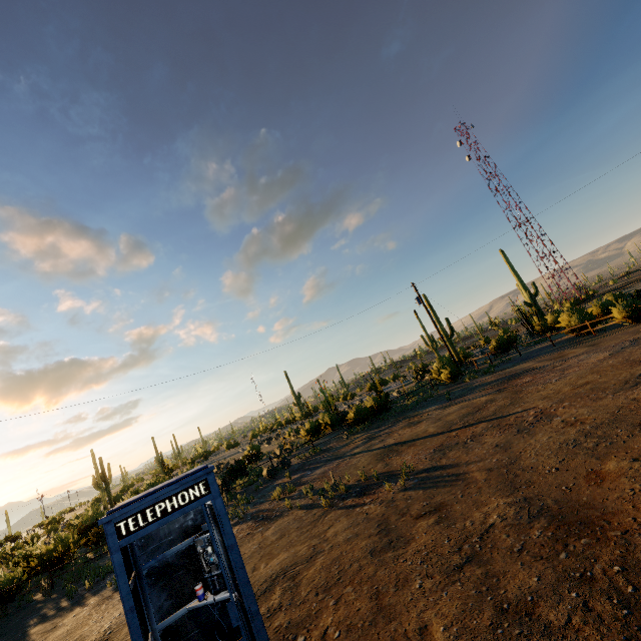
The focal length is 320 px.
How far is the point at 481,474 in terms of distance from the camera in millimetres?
7098

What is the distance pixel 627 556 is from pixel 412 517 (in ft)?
12.0

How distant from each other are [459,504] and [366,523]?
2.13 m

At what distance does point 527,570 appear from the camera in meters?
3.94

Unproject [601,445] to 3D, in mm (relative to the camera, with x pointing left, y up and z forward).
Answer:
(-5294, -2350, 6039)

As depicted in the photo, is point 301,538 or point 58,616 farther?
point 58,616

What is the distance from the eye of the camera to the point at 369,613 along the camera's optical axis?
438 cm

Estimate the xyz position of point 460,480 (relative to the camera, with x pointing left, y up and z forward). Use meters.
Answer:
(-3.19, -3.64, 7.31)

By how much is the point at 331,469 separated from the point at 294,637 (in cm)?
937

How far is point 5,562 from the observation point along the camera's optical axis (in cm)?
2573

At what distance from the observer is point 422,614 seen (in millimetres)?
3953

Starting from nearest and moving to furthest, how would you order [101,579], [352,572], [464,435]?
[352,572] → [464,435] → [101,579]

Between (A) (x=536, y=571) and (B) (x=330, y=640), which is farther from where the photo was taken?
(B) (x=330, y=640)

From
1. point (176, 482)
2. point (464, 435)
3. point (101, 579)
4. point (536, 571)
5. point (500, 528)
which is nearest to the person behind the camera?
point (176, 482)

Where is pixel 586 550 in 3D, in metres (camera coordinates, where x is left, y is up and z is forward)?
(-3.19, -2.76, 3.85)

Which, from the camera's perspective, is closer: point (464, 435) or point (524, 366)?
point (464, 435)

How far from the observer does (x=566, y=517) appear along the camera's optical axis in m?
4.59

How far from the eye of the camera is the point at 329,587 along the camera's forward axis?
539cm

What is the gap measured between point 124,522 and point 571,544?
514 centimetres

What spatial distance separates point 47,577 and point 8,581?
254 cm

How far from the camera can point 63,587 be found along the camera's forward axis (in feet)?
41.9

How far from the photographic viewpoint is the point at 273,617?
527 cm

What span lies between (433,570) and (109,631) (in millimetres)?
7750
